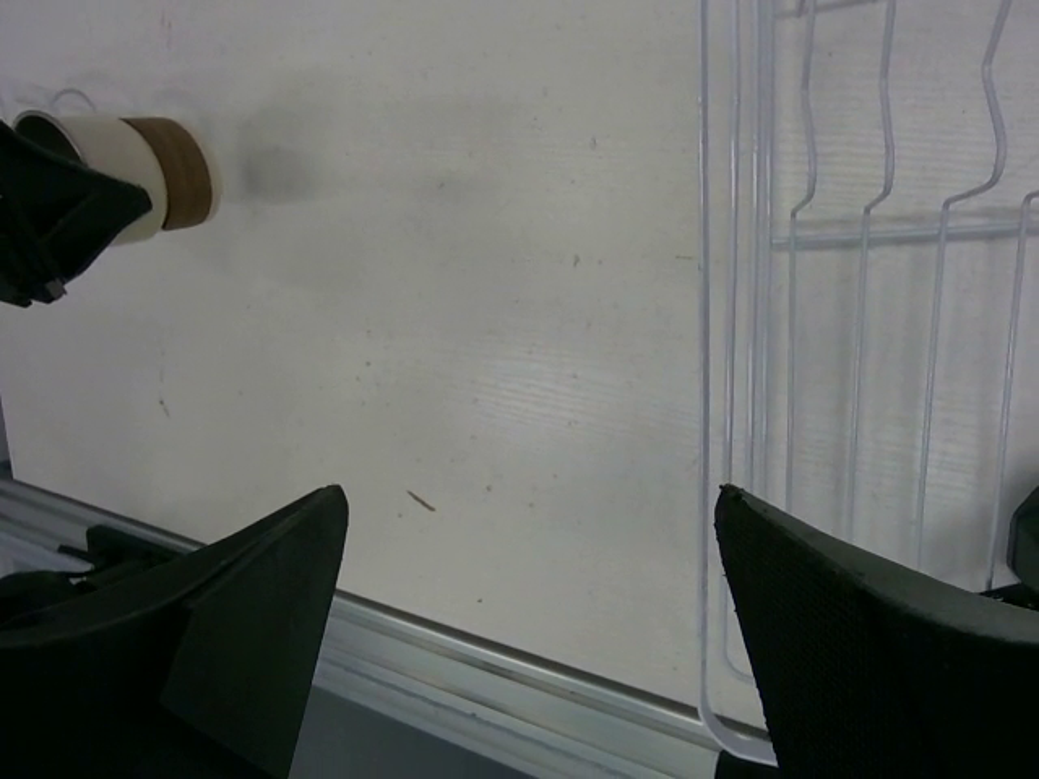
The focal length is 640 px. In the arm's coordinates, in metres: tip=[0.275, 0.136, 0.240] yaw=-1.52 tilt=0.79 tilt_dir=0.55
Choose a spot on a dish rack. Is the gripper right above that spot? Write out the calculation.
Dish rack: at (870, 125)
Spot straight below the gripper: (711, 355)
Offset right in the picture ≈ 0.069 m
Offset up in the picture ≈ 0.114 m
Picture right, in the arm's axes = (cos(yaw), sin(yaw)) = (cos(-1.52), sin(-1.52)) = (0.051, -0.999)
Picture up, in the arm's axes = (-sin(yaw), cos(yaw)) = (0.999, 0.051)
Move = offset right × picture right + offset up × picture up = 0.069 × (0.051, -0.999) + 0.114 × (0.999, 0.051) = (0.117, -0.063) m
Target = tip + move = (0.275, 0.136) + (0.117, -0.063) = (0.392, 0.073) m
Distance to move = √(0.117² + (-0.063)²) = 0.133 m
Lined up (within 0.02 m)? 0.133 ≥ 0.02, so no
